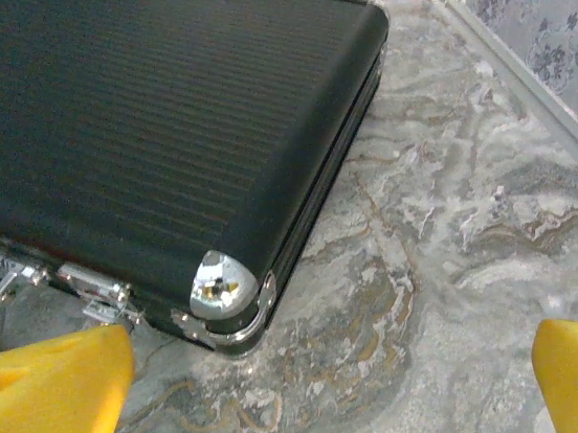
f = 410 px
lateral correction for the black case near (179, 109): Left: 6.3 centimeters.
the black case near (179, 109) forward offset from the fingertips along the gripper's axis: 9.9 centimeters.
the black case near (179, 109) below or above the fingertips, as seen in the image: Above.
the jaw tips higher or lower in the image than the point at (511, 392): Higher.
